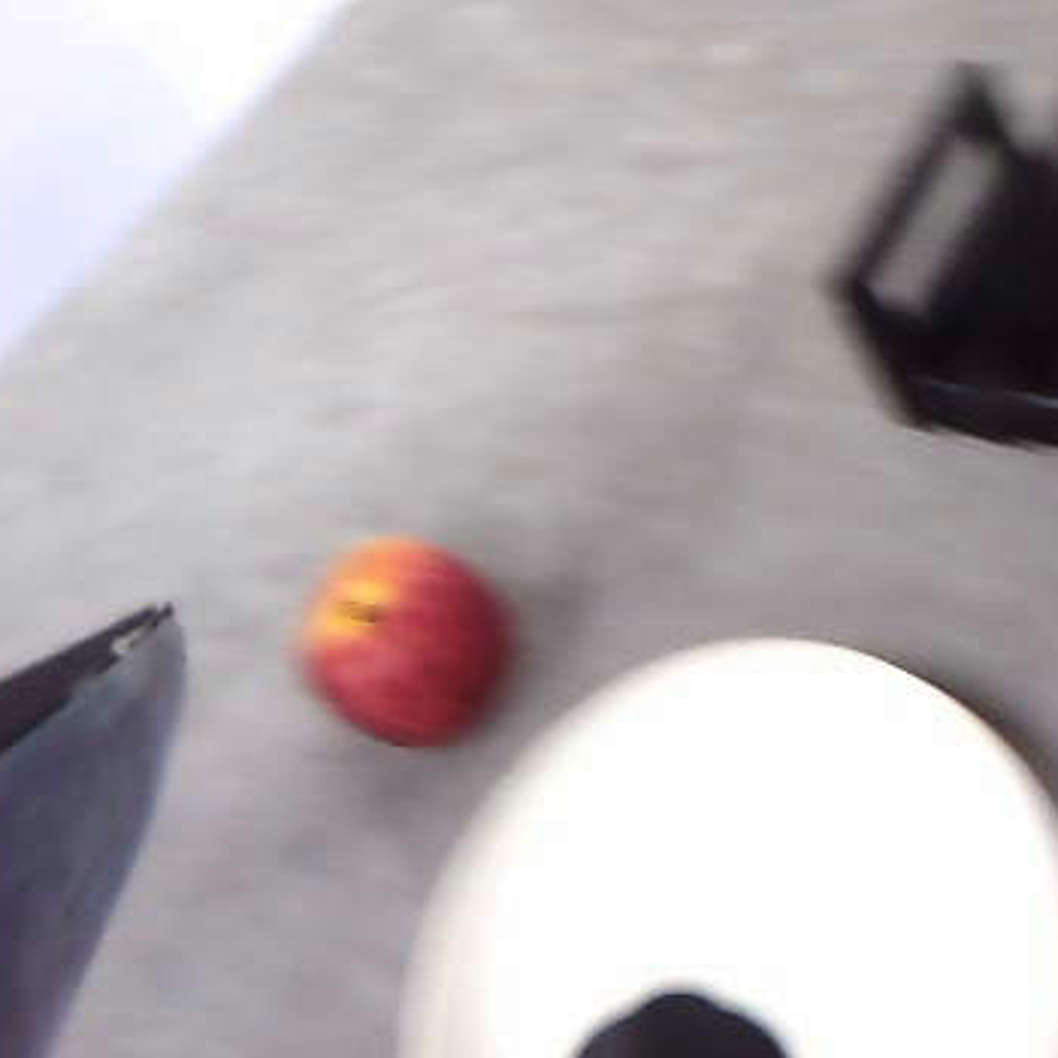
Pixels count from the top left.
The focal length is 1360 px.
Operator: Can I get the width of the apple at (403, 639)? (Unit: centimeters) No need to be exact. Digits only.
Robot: 7
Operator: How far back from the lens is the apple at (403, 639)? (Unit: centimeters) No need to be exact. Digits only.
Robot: 48
